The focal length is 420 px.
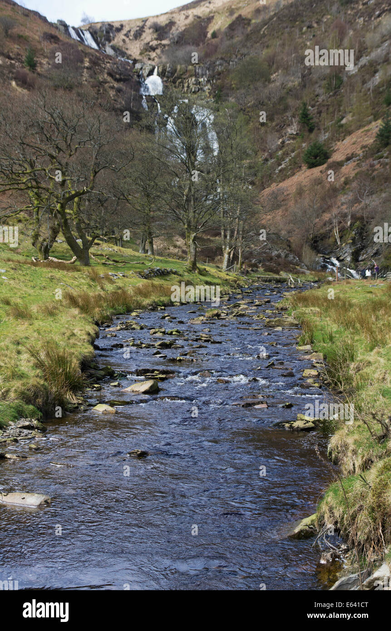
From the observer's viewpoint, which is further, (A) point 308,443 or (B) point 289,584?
(A) point 308,443

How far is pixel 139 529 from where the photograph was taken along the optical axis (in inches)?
170

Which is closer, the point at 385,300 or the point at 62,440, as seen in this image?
the point at 62,440

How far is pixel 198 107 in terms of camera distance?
1308 inches

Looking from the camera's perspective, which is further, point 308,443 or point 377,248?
point 377,248

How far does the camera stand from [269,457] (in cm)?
600

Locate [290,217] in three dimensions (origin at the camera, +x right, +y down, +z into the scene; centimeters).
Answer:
(1492, -1545, 6594)

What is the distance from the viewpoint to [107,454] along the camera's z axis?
19.7ft

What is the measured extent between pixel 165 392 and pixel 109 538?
487 centimetres

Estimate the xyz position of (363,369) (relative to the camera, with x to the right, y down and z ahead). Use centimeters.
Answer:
(356, 114, 891)

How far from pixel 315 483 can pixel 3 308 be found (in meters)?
10.7

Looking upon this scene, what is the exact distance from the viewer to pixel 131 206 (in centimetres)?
3944

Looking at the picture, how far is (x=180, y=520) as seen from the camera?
14.8 feet

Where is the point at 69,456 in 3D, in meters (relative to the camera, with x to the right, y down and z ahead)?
(-1.76, 1.98, 5.87)

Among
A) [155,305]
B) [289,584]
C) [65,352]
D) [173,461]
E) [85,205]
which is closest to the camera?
[289,584]

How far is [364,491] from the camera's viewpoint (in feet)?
13.5

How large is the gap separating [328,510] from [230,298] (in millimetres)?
24726

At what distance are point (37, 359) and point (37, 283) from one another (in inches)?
435

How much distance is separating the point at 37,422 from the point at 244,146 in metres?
40.7

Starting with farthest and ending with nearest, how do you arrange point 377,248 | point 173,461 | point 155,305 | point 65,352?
point 377,248, point 155,305, point 65,352, point 173,461

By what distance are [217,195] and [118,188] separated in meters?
9.54

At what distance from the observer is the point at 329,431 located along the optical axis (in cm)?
676
